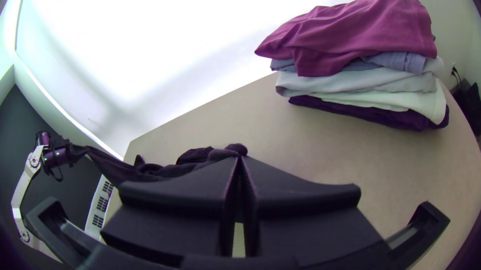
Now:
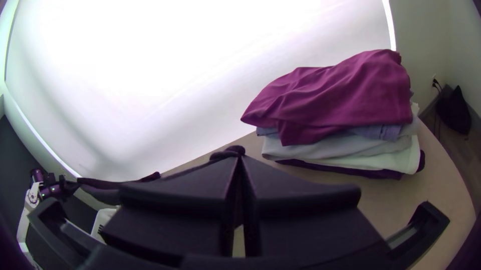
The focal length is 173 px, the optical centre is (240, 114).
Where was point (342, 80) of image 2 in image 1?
[361, 9]
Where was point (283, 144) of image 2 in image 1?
[299, 74]
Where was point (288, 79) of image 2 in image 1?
[306, 16]
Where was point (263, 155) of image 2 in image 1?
[277, 89]
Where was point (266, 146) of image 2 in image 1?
[281, 79]
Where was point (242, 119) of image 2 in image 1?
[256, 52]
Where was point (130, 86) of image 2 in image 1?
[143, 28]
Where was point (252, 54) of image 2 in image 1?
out of view
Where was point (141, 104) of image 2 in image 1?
[154, 45]
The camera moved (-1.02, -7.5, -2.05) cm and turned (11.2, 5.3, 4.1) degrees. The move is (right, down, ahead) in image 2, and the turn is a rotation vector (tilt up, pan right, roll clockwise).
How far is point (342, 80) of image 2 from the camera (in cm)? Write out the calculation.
In image 1: (361, 9)
Lens distortion: too large to triangulate
Depth by eye: about 23.1 cm
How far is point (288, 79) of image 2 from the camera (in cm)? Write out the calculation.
In image 1: (306, 16)
Lens distortion: too large to triangulate
Depth by eye: about 36.5 cm
